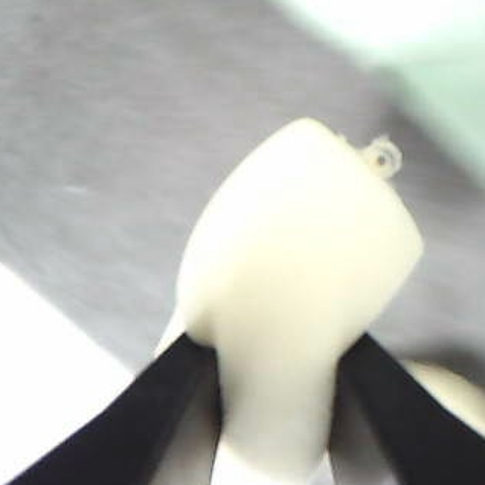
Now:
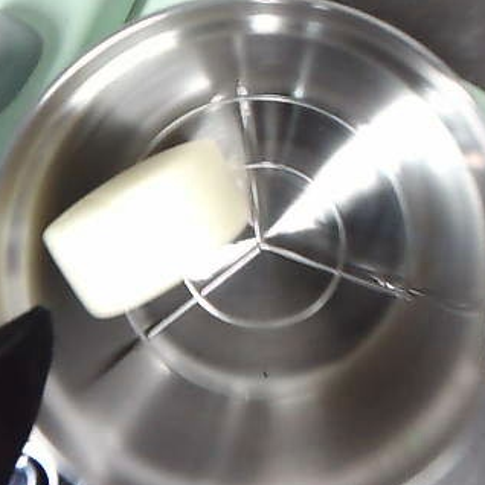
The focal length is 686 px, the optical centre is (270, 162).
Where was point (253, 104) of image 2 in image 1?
out of view
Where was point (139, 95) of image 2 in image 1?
out of view
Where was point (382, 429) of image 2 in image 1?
out of view
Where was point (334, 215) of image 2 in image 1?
out of view
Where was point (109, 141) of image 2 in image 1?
out of view
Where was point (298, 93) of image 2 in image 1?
out of view
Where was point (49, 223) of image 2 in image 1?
out of view
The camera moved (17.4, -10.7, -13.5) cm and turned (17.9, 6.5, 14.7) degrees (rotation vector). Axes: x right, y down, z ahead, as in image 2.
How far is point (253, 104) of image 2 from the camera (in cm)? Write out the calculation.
Match in image 1: out of view, so can't triangulate
Estimated depth ≈ 24.5 cm
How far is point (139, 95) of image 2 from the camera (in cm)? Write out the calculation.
Match in image 1: out of view, so can't triangulate
Estimated depth ≈ 21.6 cm
